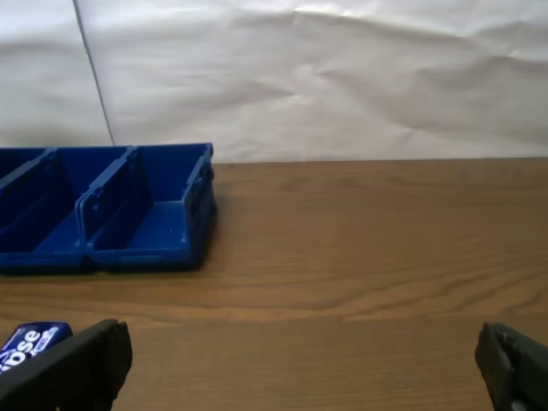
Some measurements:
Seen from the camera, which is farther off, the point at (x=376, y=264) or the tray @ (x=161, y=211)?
I'd go with the tray @ (x=161, y=211).
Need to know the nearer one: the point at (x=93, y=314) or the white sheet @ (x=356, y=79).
Going with the point at (x=93, y=314).
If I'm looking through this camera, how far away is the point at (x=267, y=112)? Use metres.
It's 0.564 metres away.
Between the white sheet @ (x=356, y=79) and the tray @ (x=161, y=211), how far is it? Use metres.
roughly 0.332 metres
